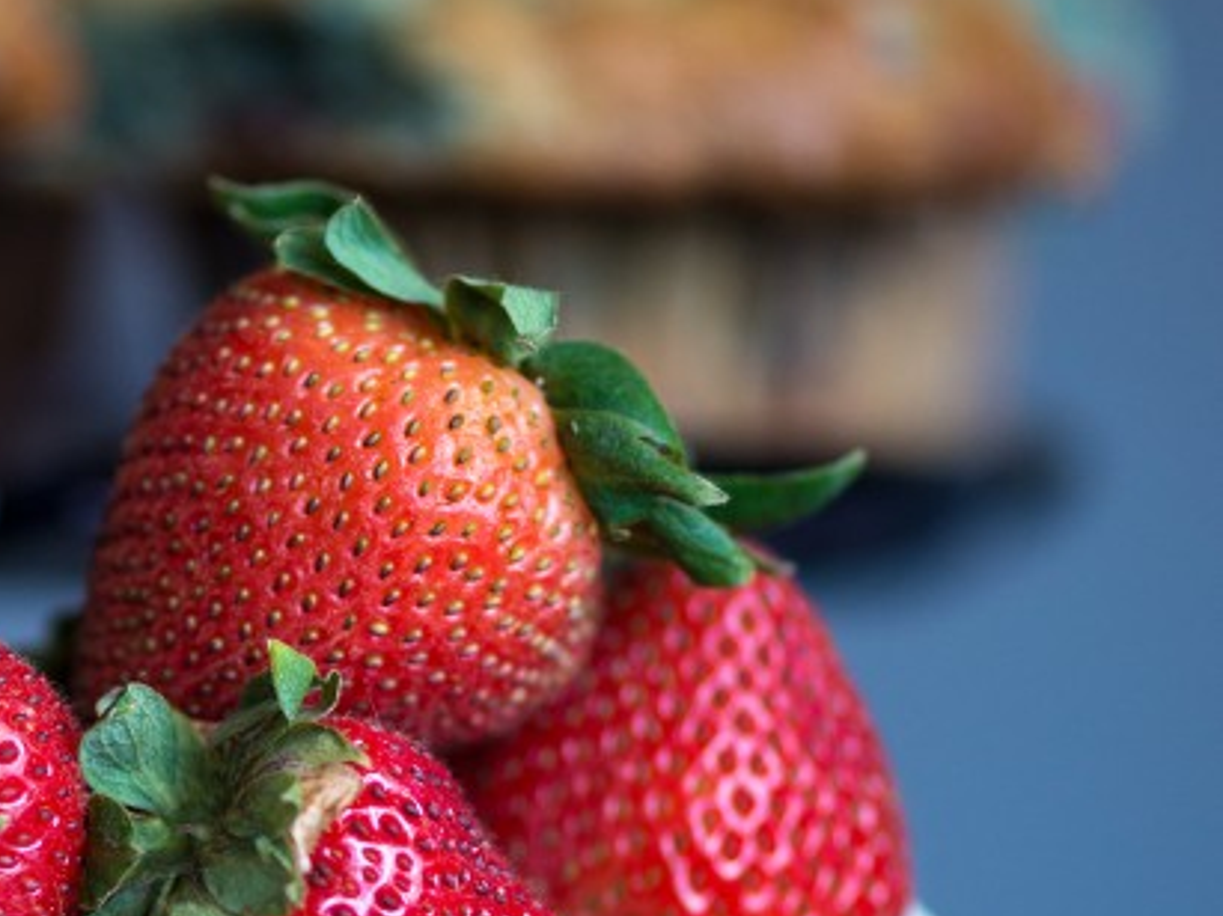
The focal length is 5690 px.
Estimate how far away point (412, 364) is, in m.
0.479
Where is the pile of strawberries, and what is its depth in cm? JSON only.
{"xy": [275, 709], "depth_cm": 46.4}
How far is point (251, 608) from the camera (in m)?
0.480
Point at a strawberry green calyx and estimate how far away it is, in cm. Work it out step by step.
Location: (563, 370)
Endpoints: (215, 179), (769, 527)
Size in the image = sqrt((769 - 215)^2 + (527 - 179)^2) = 654 px
Actual size ≈ 5.6 cm
Distance = focal length * actual size / size in the image = 5690 * 5.6 / 654 = 48.7 cm
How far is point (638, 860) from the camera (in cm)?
49.7
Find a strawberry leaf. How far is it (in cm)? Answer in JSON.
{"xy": [200, 828], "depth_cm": 46.6}
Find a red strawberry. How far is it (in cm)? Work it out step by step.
Location: (379, 489)
Endpoints: (105, 513), (849, 471)
Size in the image = sqrt((849 - 105)^2 + (513 - 471)^2) = 745 px
Actual size ≈ 6.3 cm
Distance = focal length * actual size / size in the image = 5690 * 6.3 / 745 = 48.1 cm
